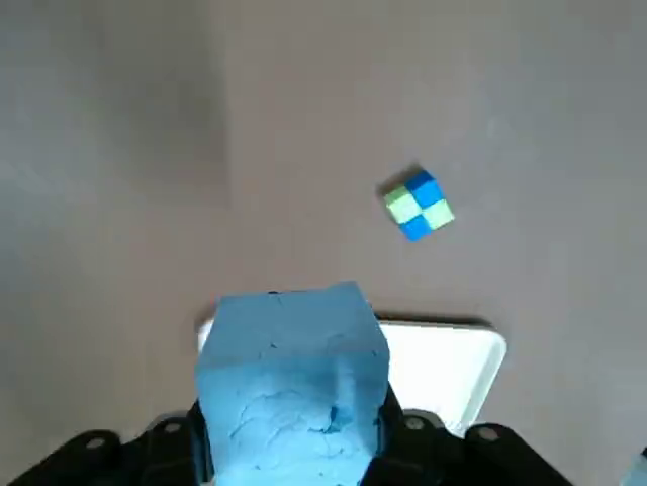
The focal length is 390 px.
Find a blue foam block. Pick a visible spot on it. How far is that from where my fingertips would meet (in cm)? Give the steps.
Where the fingertips would meet: at (303, 382), depth ≈ 15.6 cm
Blue foam block: at (293, 367), depth ≈ 12.7 cm
Ahead = object depth - fingertip depth = 12.7 - 15.6 = -2.9 cm
Right of the fingertips ≈ -0.2 cm
Down from the fingertips ≈ -1.5 cm
Straight-line distance = √(ahead² + right² + down²) = √((-2.9)² + (-0.2)² + (-1.5)²) = 3.3 cm
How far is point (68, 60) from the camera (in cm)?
27.0
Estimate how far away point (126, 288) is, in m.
0.359
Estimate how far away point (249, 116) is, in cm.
29.2
